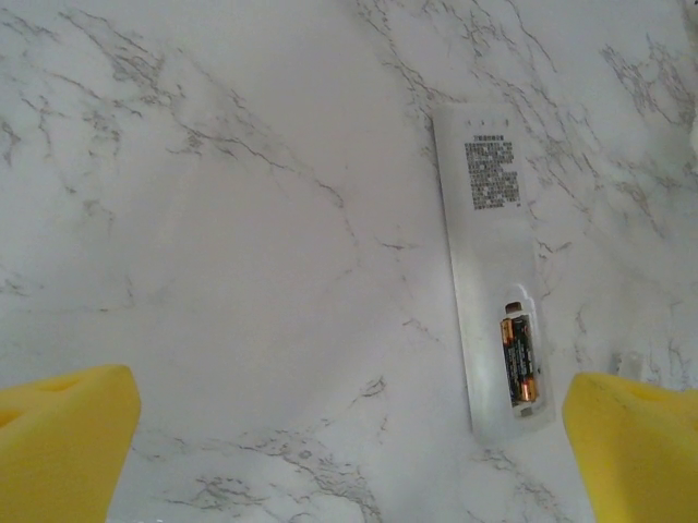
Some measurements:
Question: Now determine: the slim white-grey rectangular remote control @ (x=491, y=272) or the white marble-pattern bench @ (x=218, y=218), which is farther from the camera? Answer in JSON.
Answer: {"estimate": "slim white-grey rectangular remote control"}

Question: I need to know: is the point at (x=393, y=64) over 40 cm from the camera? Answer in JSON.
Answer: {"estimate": false}

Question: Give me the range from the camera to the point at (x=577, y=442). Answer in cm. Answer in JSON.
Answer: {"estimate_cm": 9.1}

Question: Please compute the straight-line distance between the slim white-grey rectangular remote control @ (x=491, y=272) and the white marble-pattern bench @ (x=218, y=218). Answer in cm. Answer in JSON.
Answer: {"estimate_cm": 13.6}

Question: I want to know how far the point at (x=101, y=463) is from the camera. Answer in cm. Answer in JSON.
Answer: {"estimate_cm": 8.4}

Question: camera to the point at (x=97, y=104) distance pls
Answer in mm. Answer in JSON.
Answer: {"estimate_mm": 164}

